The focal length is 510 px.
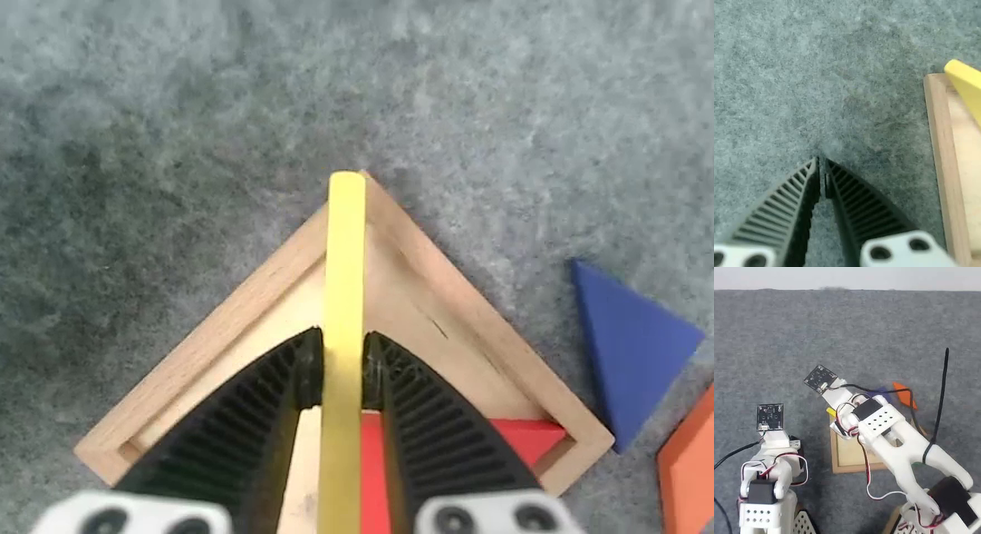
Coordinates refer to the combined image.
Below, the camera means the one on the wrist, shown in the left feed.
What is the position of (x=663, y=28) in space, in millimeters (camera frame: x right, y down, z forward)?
(100, -74, 161)

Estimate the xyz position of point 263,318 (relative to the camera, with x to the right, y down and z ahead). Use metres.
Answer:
(-0.027, 0.018, 0.158)

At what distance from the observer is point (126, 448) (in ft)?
0.51

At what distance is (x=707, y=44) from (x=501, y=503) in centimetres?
16.6

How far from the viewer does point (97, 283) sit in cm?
15.6

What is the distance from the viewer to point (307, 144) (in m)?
0.16

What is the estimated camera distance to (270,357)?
4.43 inches

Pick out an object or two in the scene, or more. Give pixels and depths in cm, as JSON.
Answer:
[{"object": "blue triangle", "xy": [630, 346], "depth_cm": 16.3}]

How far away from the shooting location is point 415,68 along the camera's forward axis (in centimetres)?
15.6

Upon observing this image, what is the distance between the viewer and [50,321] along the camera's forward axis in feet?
0.51

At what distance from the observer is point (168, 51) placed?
15.0 cm

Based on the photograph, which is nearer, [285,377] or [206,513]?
[206,513]

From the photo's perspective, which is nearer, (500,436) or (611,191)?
(500,436)

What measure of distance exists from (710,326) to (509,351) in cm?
7.4

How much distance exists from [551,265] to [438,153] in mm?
53

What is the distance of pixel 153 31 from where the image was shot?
5.88 inches

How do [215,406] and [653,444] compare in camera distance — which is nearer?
[215,406]

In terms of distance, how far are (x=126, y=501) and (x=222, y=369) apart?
8.7 centimetres
